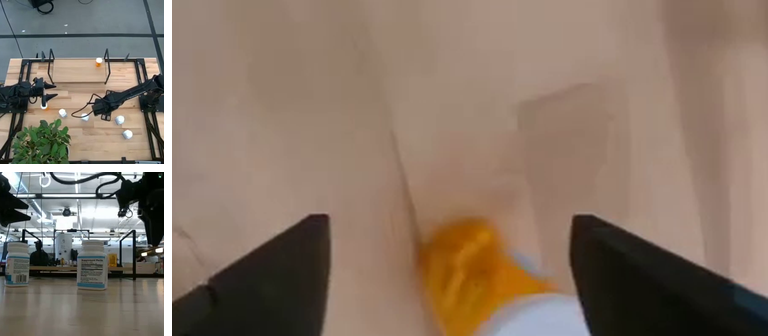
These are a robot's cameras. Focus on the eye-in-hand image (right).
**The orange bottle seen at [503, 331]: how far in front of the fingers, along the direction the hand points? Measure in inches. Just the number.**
1.0

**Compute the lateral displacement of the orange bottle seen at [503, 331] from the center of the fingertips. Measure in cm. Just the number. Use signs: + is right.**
1.5

